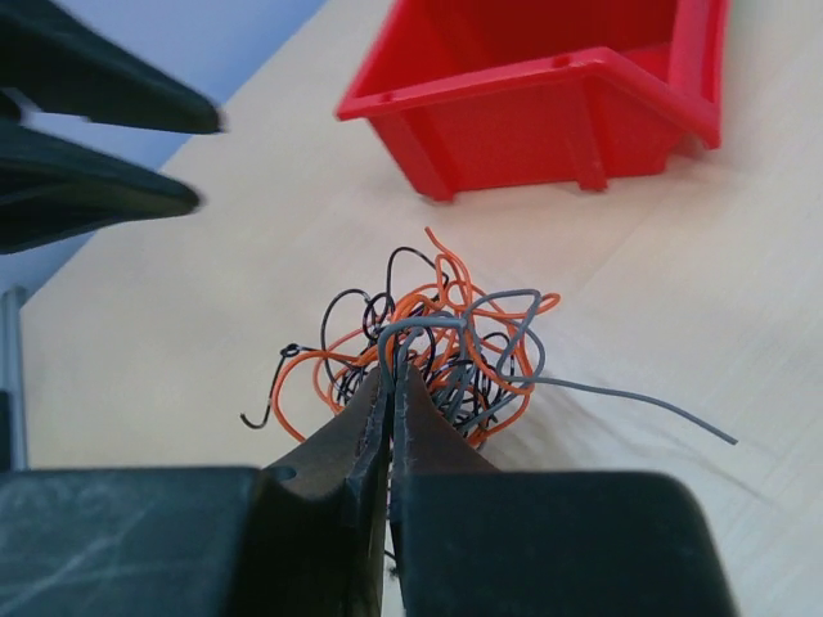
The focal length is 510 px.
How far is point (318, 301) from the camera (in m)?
0.32
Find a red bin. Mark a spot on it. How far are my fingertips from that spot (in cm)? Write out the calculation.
Where the fingertips would meet: at (396, 378), depth ≈ 14.9 cm
Red bin: at (481, 93), depth ≈ 22.9 cm
Ahead = object depth − fingertip depth = 22.9 − 14.9 = 8.0 cm
Right of the fingertips ≈ 3.6 cm
Down from the fingertips ≈ -11.8 cm
Total distance = √(ahead² + right² + down²) = √(8.0² + 3.6² + (-11.8)²) = 14.7 cm
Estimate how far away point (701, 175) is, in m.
0.24
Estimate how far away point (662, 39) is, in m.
0.29
